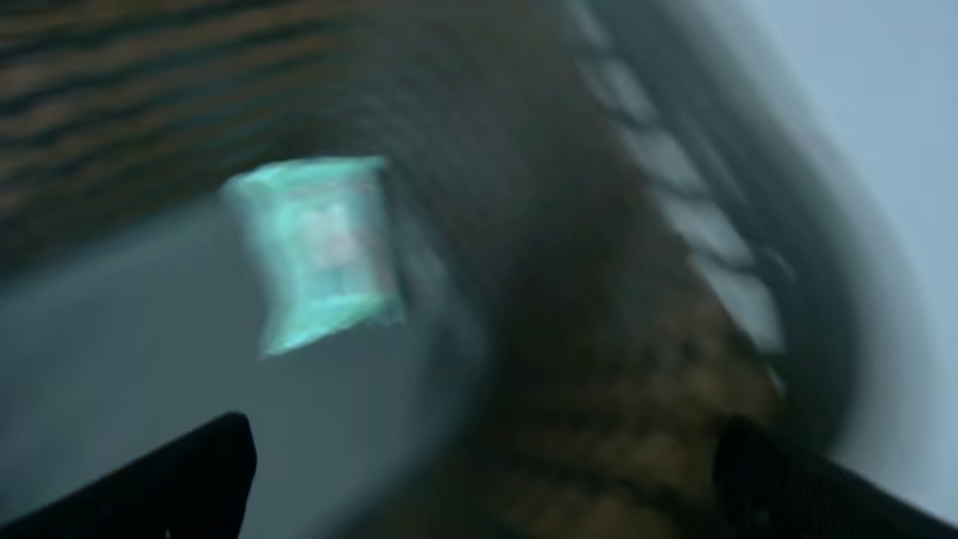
What left-right shift would put the TCP in line with the pale green packet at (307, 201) (inches)? Digits only. Use signs: + is right. -5
